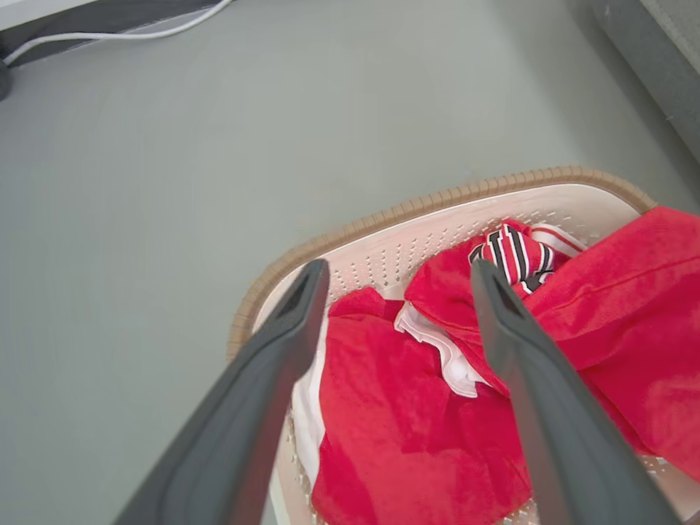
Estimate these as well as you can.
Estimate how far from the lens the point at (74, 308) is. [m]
0.313
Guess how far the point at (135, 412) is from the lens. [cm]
29.7
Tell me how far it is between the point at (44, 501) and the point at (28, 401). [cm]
7.7
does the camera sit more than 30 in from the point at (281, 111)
no
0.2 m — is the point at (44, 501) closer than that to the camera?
no
